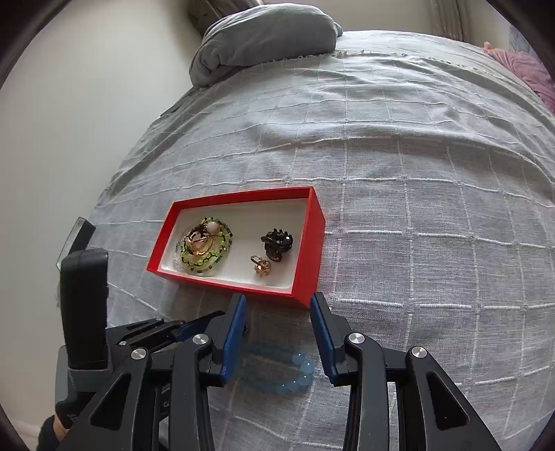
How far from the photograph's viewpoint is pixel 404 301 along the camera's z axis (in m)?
0.16

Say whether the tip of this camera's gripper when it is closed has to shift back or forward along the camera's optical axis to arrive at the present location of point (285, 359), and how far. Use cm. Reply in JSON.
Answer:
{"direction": "forward", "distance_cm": 4.3}

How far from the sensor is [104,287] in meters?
0.08

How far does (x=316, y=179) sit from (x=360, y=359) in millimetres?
218

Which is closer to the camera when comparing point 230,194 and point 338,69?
point 230,194

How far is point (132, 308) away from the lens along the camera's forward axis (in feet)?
0.89

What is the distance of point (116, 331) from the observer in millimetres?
144

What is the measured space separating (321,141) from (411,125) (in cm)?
14.6

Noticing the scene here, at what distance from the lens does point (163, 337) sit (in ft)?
0.52

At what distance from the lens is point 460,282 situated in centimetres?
14.1

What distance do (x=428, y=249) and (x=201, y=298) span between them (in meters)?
0.25

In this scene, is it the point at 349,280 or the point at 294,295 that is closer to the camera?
the point at 294,295

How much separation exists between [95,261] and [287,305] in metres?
0.15

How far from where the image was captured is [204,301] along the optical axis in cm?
23.0

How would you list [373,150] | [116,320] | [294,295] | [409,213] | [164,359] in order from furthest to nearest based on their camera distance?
[116,320]
[373,150]
[409,213]
[294,295]
[164,359]

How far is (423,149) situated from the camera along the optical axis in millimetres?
209

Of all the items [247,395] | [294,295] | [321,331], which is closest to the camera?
[321,331]

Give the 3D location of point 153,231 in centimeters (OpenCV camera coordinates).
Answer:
(-22.2, -2.3, 33.3)

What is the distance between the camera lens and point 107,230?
42.3 centimetres

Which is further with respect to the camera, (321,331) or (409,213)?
(409,213)

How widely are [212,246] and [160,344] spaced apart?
0.353 ft

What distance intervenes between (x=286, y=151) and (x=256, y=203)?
5.29 inches

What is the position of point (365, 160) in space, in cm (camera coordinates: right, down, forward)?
(10.9, -10.5, 23.8)

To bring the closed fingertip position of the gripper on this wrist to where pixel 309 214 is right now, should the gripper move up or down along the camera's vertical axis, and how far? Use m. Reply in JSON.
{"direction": "up", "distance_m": 0.060}

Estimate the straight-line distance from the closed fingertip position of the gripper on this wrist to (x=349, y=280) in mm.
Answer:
83

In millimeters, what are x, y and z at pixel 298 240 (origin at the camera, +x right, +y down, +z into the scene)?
(16, -3, 173)

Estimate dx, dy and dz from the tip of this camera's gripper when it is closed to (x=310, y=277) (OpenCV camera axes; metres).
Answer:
(0.025, -0.010, 0.042)
